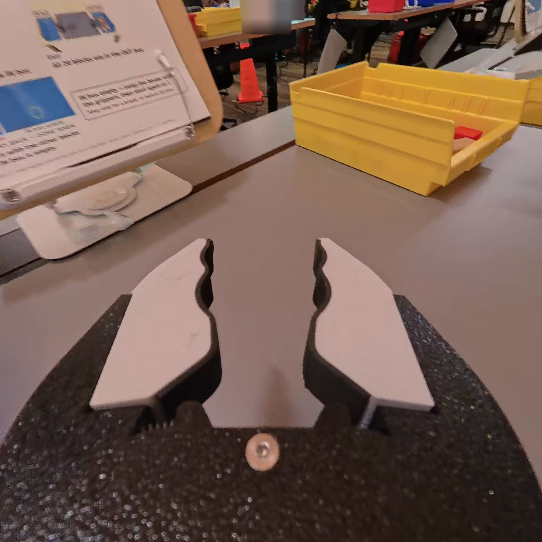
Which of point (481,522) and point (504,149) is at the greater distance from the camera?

point (504,149)

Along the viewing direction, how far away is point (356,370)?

6.8 centimetres

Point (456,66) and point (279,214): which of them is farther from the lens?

point (456,66)

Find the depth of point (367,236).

33.8 centimetres

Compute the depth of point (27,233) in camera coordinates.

36.8 centimetres

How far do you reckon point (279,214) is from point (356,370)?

32.7 centimetres

